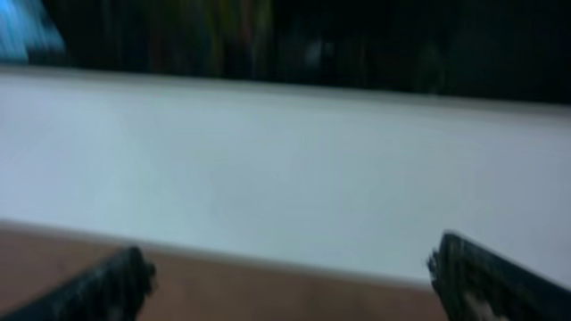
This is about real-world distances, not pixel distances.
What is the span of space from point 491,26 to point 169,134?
695 mm

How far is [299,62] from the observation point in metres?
0.636

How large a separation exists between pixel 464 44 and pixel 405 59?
0.392 feet

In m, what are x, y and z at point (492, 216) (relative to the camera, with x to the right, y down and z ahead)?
(0.406, 0.112, 0.557)

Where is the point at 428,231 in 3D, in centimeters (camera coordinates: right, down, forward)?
(29.7, 14.8, 58.5)

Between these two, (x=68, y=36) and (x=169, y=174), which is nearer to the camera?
(x=169, y=174)

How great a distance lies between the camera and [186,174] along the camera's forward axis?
2.060 feet

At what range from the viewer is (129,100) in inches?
23.55

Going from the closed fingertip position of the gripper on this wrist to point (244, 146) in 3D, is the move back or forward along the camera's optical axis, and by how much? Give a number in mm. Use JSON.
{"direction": "forward", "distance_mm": 492}

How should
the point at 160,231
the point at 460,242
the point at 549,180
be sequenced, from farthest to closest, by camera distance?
the point at 160,231 > the point at 549,180 > the point at 460,242

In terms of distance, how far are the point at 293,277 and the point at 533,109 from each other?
0.588m

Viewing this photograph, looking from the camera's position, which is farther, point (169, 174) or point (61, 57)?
point (61, 57)

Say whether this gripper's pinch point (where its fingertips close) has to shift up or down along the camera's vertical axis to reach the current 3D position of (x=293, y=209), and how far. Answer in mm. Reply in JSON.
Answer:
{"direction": "down", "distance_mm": 72}

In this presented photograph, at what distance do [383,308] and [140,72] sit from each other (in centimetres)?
74.2

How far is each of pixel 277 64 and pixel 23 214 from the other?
0.741 m

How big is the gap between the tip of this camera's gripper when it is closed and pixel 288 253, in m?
0.583

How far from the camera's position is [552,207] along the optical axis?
1.749ft

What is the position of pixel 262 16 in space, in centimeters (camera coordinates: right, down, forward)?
(-4.3, -30.6, 62.0)

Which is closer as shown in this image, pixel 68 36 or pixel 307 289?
pixel 307 289

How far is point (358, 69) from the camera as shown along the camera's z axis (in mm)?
627

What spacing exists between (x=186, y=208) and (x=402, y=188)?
0.464m

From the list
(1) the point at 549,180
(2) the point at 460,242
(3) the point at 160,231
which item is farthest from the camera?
(3) the point at 160,231

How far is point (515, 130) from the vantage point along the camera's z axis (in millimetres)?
502

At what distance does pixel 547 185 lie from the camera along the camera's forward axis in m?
0.522

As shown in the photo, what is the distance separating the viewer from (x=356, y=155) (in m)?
0.558

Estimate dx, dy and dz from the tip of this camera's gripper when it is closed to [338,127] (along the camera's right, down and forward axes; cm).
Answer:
(10.6, -9.3, 45.4)

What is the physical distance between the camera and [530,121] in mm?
496
